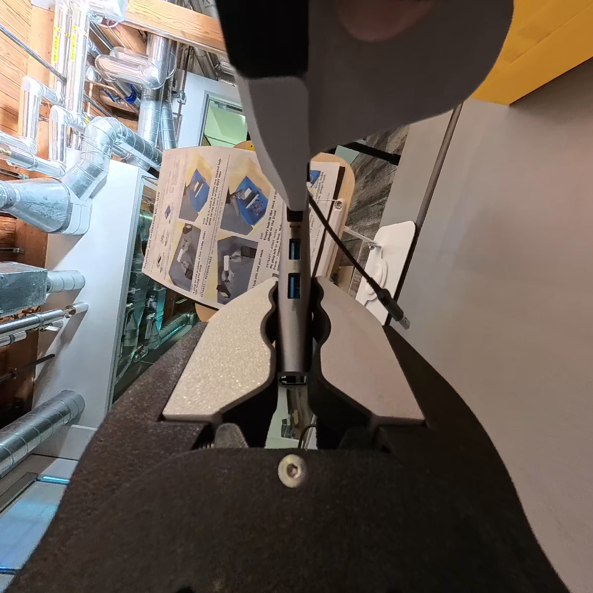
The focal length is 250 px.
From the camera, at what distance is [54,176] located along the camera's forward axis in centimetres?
204.4

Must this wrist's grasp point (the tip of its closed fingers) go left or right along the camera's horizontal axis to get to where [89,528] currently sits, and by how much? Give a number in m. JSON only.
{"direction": "left", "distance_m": 0.034}

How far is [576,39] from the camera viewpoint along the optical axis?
0.629 feet

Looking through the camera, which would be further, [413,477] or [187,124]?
[187,124]

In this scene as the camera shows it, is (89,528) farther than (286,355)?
No

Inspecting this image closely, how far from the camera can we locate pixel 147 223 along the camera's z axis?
3582 mm

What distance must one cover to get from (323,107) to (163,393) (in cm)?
8.6

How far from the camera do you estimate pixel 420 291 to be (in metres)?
0.357

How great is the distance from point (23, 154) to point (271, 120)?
8.930 feet

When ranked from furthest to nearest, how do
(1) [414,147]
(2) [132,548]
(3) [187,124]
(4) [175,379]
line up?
1. (3) [187,124]
2. (1) [414,147]
3. (4) [175,379]
4. (2) [132,548]

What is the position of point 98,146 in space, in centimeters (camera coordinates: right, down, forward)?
(-174.1, -131.9, 219.2)

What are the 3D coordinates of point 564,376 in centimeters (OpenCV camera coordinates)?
(18.7, 5.6, 17.3)

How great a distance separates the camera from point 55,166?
1.997 m

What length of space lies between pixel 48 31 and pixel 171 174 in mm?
3272

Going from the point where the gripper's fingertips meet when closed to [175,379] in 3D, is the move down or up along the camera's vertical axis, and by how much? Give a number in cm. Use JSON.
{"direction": "down", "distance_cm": 3.2}

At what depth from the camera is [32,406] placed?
2729 mm

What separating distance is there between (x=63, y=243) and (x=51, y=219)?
0.490 m

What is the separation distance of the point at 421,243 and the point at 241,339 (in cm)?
38.1

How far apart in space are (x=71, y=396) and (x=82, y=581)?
12.107 feet

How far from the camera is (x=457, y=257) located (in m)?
0.301

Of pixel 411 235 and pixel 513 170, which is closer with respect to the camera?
pixel 513 170

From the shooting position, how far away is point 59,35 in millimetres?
2059

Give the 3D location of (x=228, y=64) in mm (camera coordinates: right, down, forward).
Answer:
(-1026, -3502, 3748)

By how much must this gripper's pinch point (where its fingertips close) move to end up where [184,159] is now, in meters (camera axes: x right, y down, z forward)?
(-0.222, -0.265, 0.352)

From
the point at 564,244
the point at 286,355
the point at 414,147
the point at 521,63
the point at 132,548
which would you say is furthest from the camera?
the point at 414,147

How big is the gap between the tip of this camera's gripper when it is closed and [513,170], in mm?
277

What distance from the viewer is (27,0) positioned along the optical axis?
2096 millimetres
